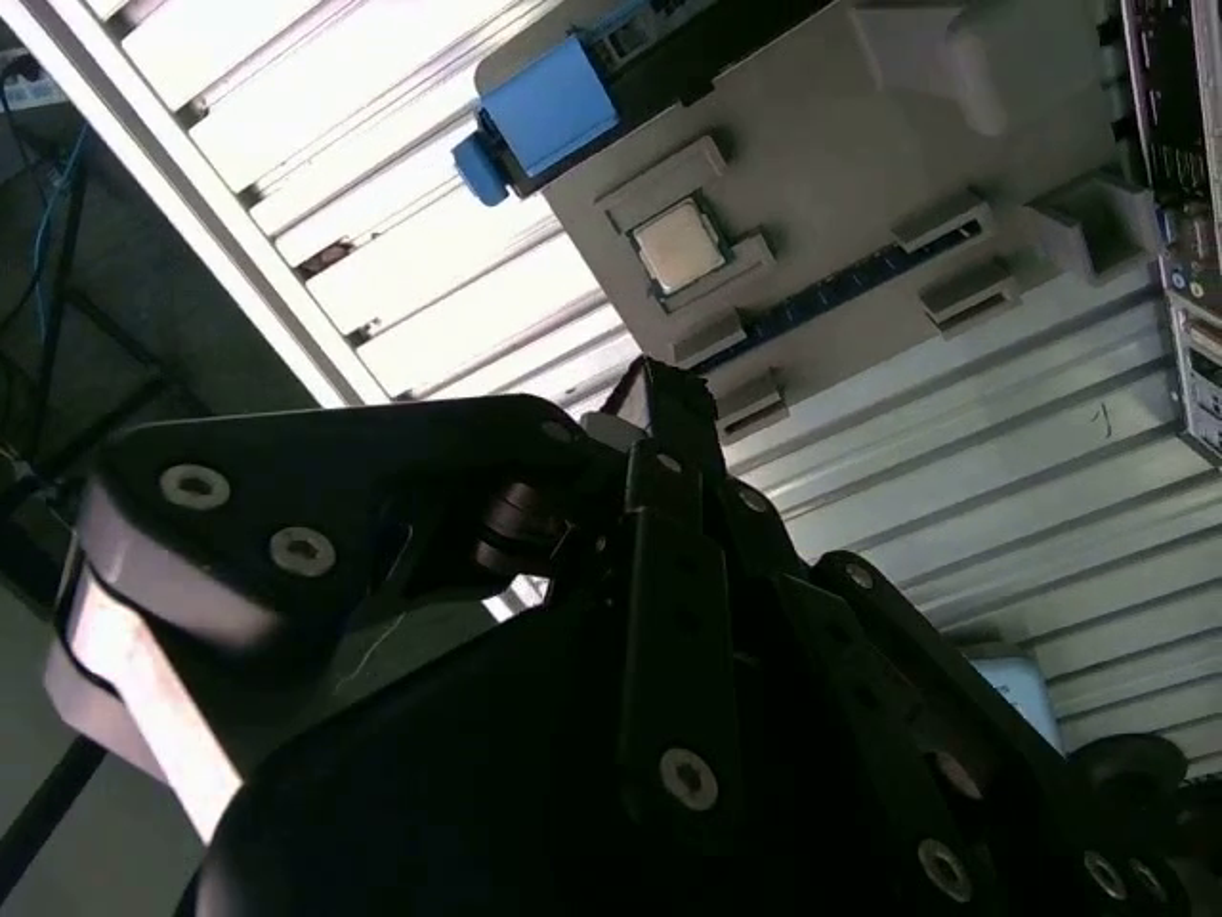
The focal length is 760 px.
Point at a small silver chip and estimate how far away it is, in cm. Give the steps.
Pixel: (676, 243)
Opposite edges: (659, 214), (697, 278)
Apparent size = √((697 − 659)² + (278 − 214)²) = 74 px
True size ≈ 3.3 cm
Distance from the camera = focal length × true size / apparent size = 760 × 3.3 / 74 = 33.9 cm
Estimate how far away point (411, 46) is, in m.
0.315
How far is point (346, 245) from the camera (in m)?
0.362
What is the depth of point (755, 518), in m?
0.121
